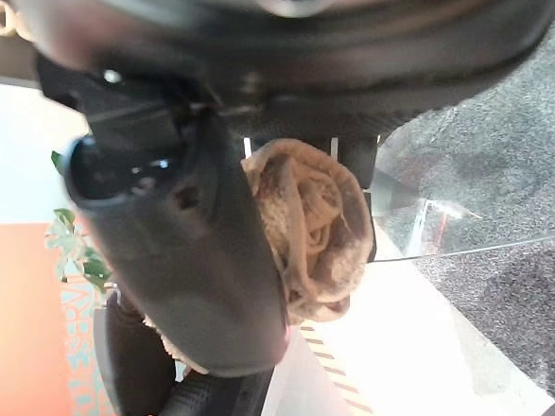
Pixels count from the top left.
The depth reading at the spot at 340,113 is 7 centimetres.
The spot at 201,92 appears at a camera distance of 6 centimetres.
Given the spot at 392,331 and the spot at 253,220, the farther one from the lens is the spot at 392,331.
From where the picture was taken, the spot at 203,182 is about 6 centimetres away.
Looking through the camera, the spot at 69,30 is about 5 centimetres away.
